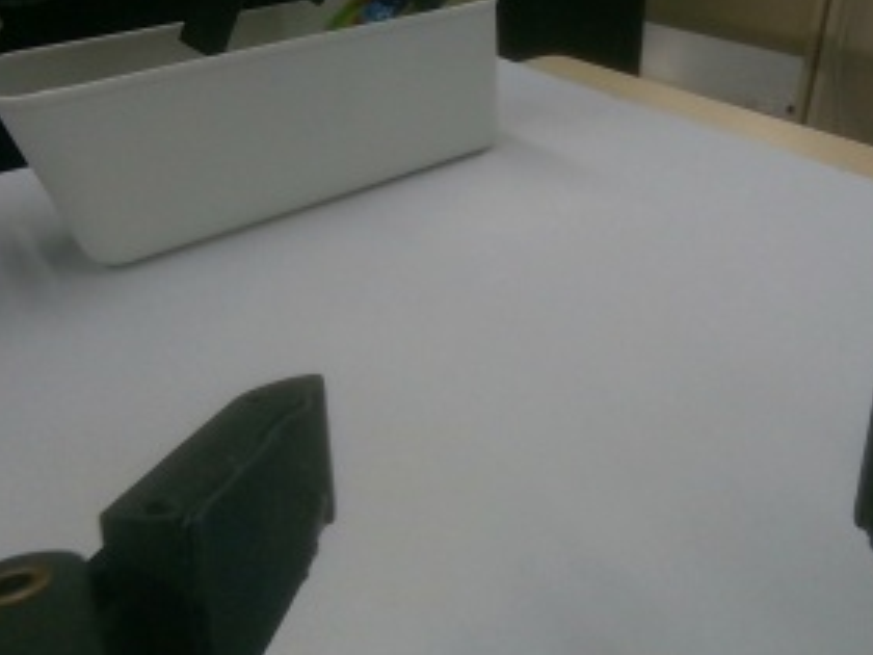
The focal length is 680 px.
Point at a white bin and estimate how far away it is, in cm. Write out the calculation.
Position in the image: (182, 141)
Endpoints: (28, 165), (495, 81)
Size in the image = √((495 − 28)² + (165 − 81)²) = 474 px
Physical size ≈ 26.3 cm
Distance = focal length × physical size ÷ size in the image = 680 × 26.3 ÷ 474 = 37.7 cm
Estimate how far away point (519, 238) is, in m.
0.374
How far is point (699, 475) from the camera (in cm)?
24.1
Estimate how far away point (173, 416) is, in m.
0.277
